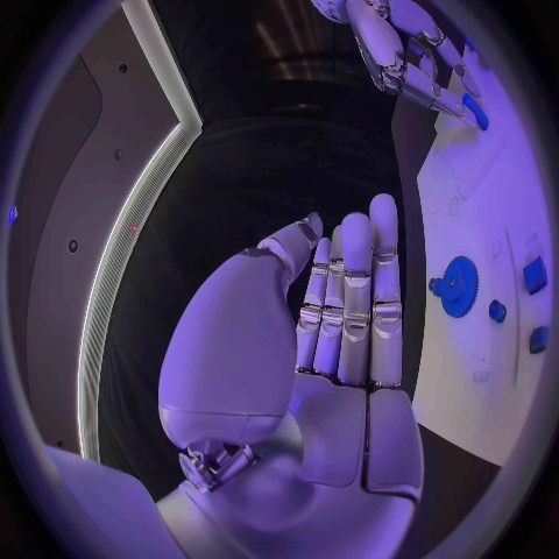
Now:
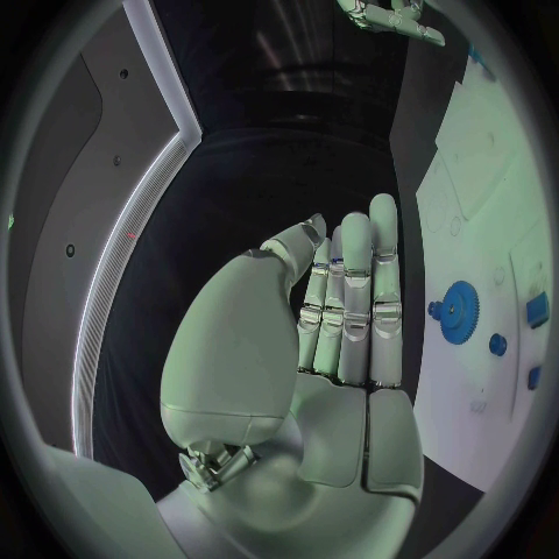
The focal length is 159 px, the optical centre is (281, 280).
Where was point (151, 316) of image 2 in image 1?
[156, 306]
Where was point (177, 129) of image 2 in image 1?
[177, 121]
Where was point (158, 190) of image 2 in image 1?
[160, 182]
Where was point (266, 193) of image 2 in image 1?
[268, 181]
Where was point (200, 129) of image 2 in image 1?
[201, 120]
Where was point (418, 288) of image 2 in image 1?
[420, 268]
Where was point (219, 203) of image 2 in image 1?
[221, 192]
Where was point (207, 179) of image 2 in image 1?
[209, 169]
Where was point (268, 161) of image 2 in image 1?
[270, 149]
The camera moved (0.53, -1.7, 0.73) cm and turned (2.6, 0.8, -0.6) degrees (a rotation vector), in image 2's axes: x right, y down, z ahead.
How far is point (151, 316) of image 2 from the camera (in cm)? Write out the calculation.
Same point in image 1: (156, 306)
Lens distortion: too large to triangulate
Depth by eye: about 71.2 cm
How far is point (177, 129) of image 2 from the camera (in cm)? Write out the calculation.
Same point in image 1: (177, 121)
Lens distortion: too large to triangulate
Depth by eye: about 102.9 cm
